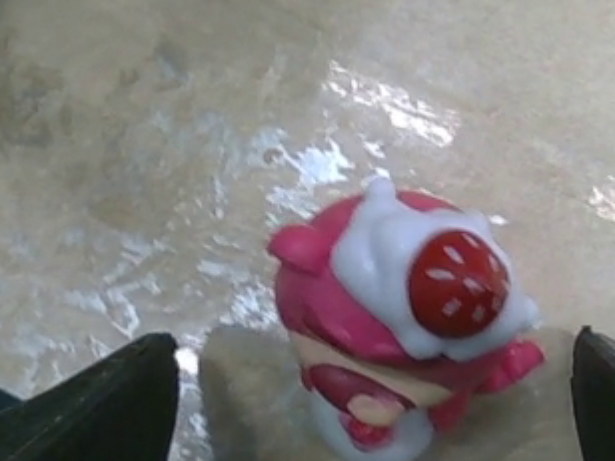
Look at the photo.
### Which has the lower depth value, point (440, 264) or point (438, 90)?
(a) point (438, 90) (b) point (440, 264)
b

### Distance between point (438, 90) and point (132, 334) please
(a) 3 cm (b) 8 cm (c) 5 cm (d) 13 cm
b

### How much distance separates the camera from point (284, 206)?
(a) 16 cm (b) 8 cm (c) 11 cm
a

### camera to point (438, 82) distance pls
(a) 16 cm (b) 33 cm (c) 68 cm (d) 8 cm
a

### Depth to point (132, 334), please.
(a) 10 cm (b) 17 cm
b

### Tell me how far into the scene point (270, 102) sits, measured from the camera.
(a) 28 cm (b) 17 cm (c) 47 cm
b

